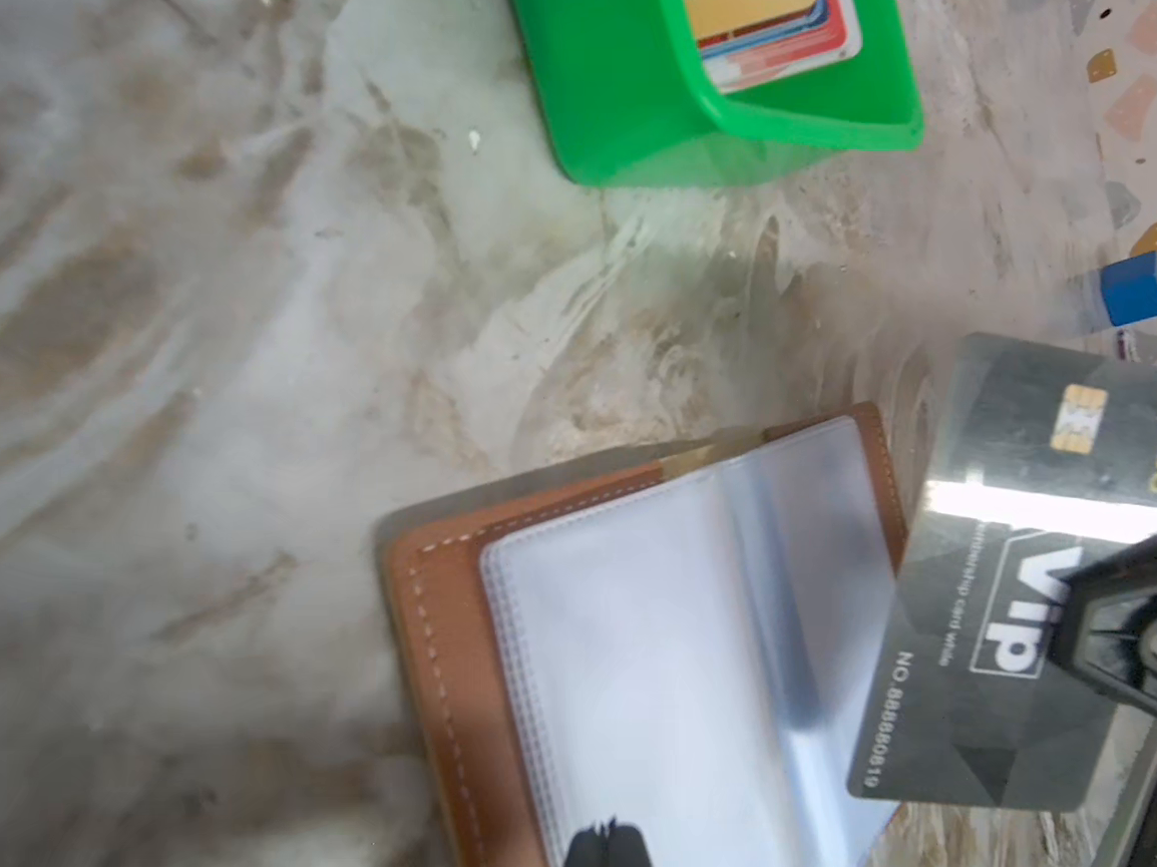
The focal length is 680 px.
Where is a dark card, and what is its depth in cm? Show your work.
Location: (978, 691)
Opposite edges: (972, 804), (1094, 355)
Apparent span = sqrt((1094 - 972)^2 + (804 - 355)^2) = 465 px
Real span: about 8.5 cm
Depth = focal length * real span / apparent span = 680 * 8.5 / 465 = 12.4 cm
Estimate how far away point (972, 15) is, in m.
0.35
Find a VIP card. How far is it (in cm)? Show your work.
Location: (997, 586)
Opposite edges: (974, 804), (1093, 355)
Apparent span = sqrt((1093 - 974)^2 + (804 - 355)^2) = 465 px
Real span: about 8.5 cm
Depth = focal length * real span / apparent span = 680 * 8.5 / 465 = 12.4 cm
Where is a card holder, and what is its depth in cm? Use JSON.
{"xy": [454, 667], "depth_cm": 10.4}
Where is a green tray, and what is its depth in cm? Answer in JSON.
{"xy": [593, 63], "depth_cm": 11.9}
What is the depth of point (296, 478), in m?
0.10
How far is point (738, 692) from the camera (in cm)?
14.4
